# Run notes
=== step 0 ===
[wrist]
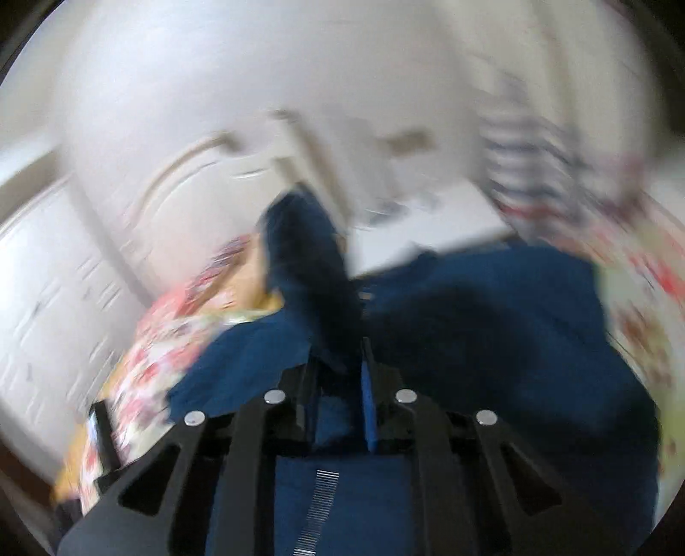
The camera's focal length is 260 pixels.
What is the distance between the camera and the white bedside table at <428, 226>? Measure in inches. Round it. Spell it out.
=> twenty-eight inches
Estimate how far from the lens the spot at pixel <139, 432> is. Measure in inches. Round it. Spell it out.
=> twelve inches
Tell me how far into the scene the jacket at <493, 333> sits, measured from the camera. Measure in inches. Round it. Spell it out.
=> seven inches
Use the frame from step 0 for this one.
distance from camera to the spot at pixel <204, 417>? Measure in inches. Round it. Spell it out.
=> three inches
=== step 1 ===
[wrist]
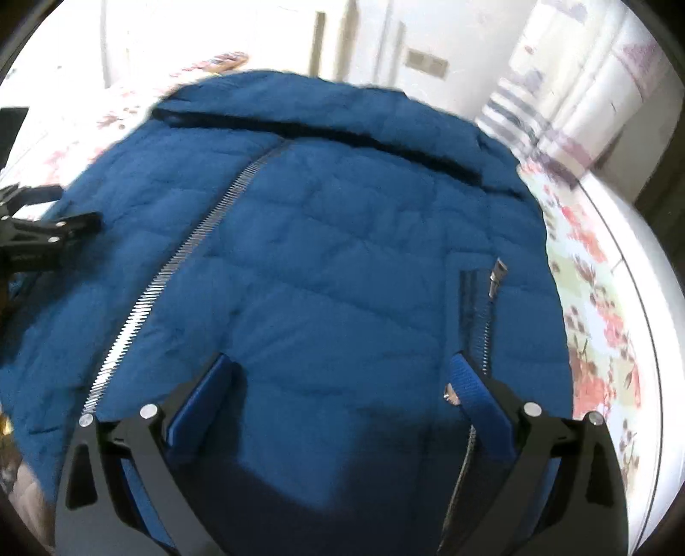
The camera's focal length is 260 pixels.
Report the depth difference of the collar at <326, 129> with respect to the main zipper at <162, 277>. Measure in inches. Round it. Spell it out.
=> four inches
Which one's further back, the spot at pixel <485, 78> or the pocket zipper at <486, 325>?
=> the spot at pixel <485, 78>
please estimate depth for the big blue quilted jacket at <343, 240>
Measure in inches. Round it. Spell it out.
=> six inches
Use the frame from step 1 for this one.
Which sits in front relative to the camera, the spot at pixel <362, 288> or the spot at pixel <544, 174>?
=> the spot at pixel <362, 288>
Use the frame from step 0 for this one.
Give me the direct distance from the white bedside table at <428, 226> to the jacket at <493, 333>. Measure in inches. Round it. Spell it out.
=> twenty-three inches
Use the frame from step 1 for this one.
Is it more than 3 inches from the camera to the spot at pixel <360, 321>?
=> yes
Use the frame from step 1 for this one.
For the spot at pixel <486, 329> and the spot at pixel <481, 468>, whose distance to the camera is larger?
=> the spot at pixel <486, 329>
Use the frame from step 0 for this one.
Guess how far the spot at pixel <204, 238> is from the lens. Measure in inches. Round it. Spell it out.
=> forty-nine inches
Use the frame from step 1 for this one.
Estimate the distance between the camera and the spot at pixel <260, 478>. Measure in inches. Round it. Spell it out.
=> three inches
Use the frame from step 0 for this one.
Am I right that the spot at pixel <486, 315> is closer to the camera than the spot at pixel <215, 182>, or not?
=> yes
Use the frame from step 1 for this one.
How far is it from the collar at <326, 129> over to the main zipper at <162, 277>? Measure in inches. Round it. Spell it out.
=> eight inches
